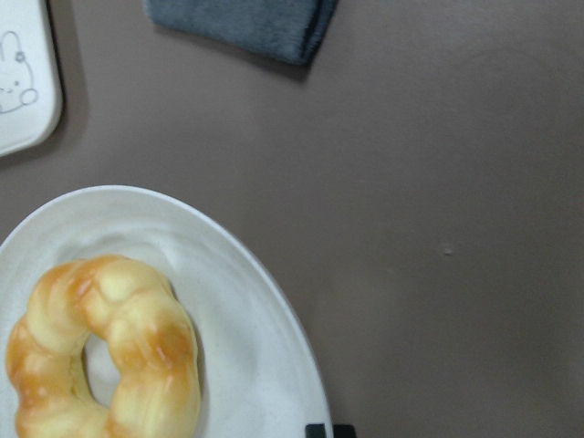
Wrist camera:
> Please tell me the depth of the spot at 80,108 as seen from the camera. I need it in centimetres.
31.5 cm
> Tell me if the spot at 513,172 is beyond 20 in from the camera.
No
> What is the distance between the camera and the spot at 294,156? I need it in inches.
10.4 in
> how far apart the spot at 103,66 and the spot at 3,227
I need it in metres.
0.157 m
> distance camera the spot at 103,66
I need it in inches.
12.1 in
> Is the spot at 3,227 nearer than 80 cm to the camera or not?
Yes
